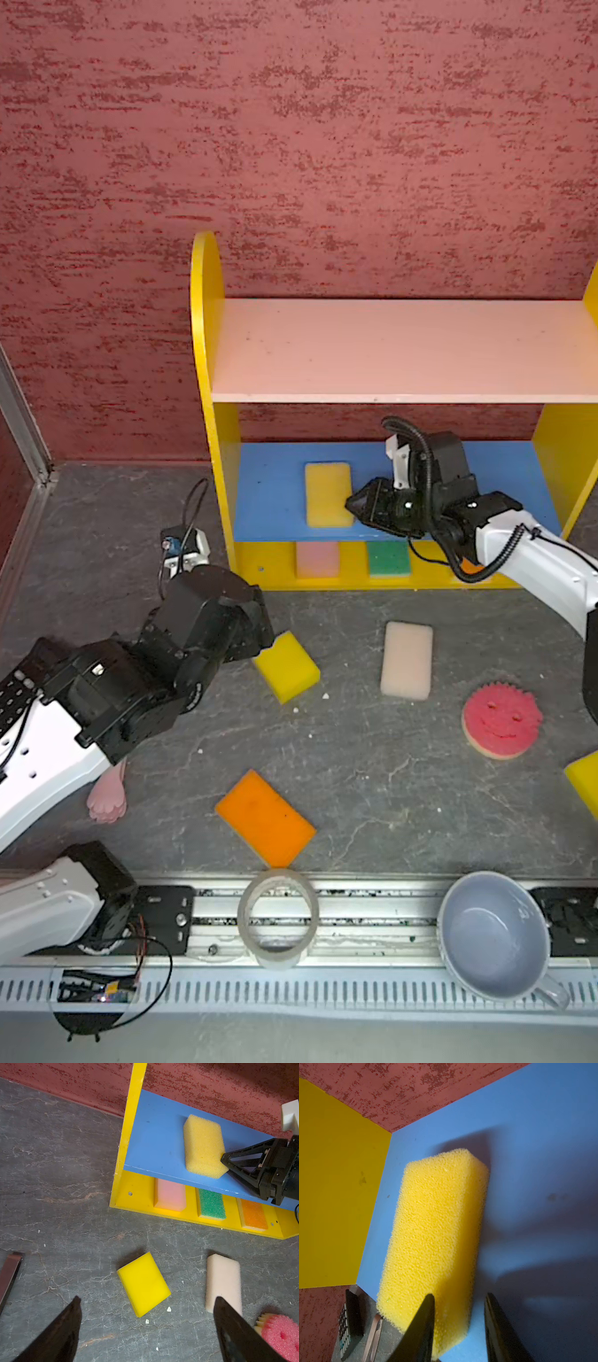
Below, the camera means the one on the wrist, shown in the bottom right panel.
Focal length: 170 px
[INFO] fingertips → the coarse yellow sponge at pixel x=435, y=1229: 4.1 cm
